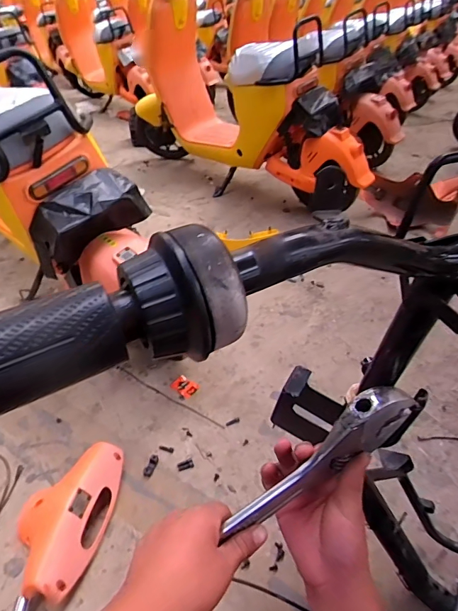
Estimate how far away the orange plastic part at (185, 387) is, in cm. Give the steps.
Edges: (177, 378), (193, 395)
Real span ≈ 6.5 cm
Span in pixels = √((193 − 177)² + (395 − 378)²) = 23 px
Focal length ≈ 410 px
Distance = focal length × real span / span in pixels = 410 × 6.5 / 23 = 115.9 cm
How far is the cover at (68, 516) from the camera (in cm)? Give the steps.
Edges: (96, 442), (27, 610)
Real span ≈ 37.3 cm
Span in pixels = √((96 − 27)² + (610 − 442)²) = 182 px
Distance = focal length × real span / span in pixels = 410 × 37.3 / 182 = 84.0 cm
